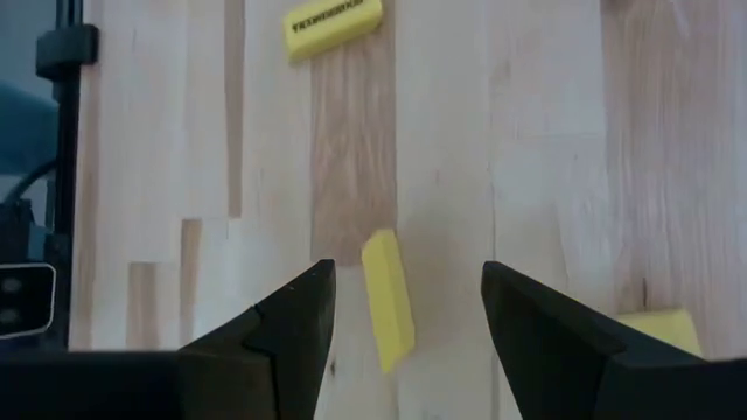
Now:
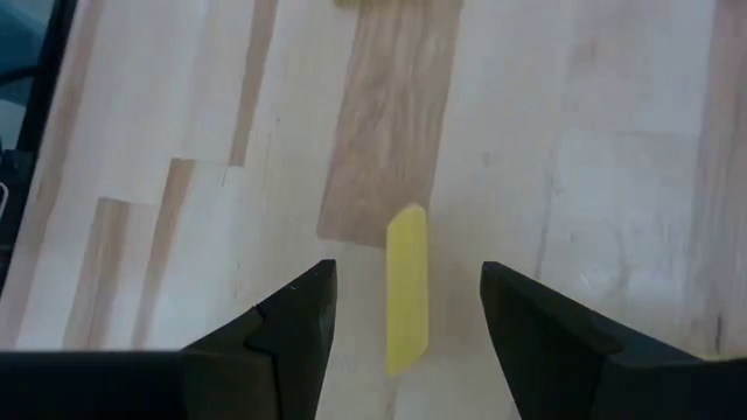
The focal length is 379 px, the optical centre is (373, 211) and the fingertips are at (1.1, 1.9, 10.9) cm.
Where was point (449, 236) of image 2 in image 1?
[416, 249]
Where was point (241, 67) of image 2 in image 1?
[223, 132]
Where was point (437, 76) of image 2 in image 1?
[385, 115]
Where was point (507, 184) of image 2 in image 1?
[456, 197]
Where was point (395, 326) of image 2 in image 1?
[383, 332]
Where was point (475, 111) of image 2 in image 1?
[421, 139]
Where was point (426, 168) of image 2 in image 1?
[389, 194]
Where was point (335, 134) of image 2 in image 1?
[311, 178]
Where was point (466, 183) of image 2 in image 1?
[423, 201]
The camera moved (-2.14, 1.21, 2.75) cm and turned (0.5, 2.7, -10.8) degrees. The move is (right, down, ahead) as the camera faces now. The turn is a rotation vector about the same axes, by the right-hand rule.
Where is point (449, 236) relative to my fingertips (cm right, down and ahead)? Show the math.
Same point in image 1: (416, 249)
Lens distortion: small
Corrected for the turn = (416, 249) rotated by (-0.5, -2.7, 10.8) degrees = (390, 258)
Shift in x = 390 - 449 = -59 px
Pixels from centre = 390 - 373 = 17 px
Depth = (focal length * move right - pixels from centre * move ahead) / shift = (379 * (-2.14) - 17 * 2.75) / (-59) = (-811.06 - 46.75) / (-59) = -857.81 / (-59) = 14.5 cm
Right of the camera = (x - centre x) * depth / focal length = (449 - 373) * 14.5 / 379 = 2.9 cm
Down from the camera = (y - centre y) * depth / focal length = (236 - 211) * 14.5 / 379 = 1.0 cm
Offset = (right, down, depth) - fingertips = (2.9, 1.0, 14.5) - (1.1, 1.9, 10.9) = (1.8, -0.9, 3.6) cm
Would closing now pinch that exact spot? no
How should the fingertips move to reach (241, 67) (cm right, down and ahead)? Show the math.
Same point in image 1: (223, 132)
Lens distortion: small
Corrected for the turn = (223, 132) rotated by (-0.5, -2.7, 10.8) degrees = (220, 105)
Shift in y = 105 - 67 = 38 px
Pixels from centre = 105 - 211 = -106 px
Depth = (focal length * move down - pixels from centre * move ahead) / shift = (379 * 1.21 - (-106) * 2.75) / 38 = (458.59 - (-291.5)) / 38 = 750.09 / 38 = 19.7 cm
Right of the camera = (x - centre x) * depth / focal length = (241 - 373) * 19.7 / 379 = -6.9 cm
Down from the camera = (y - centre y) * depth / focal length = (67 - 211) * 19.7 / 379 = -7.5 cm
Offset = (right, down, depth) - fingertips = (-6.9, -7.5, 19.7) - (1.1, 1.9, 10.9) = (-8.0, -9.4, 8.8) cm
Would closing now pinch that exact spot? no
